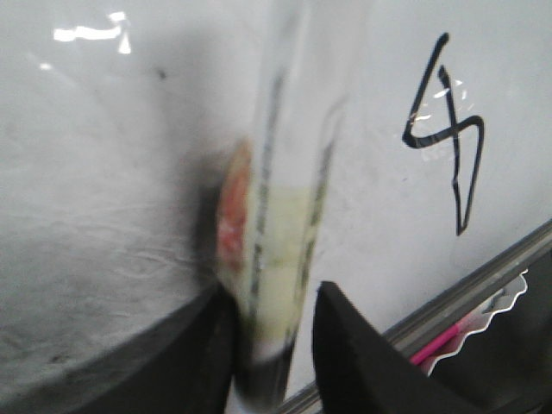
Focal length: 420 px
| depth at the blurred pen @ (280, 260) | 9 cm |
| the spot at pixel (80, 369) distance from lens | 9 cm |
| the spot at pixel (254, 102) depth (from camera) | 9 cm |
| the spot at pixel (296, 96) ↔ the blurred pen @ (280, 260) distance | 4 cm |
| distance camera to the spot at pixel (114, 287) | 9 cm |
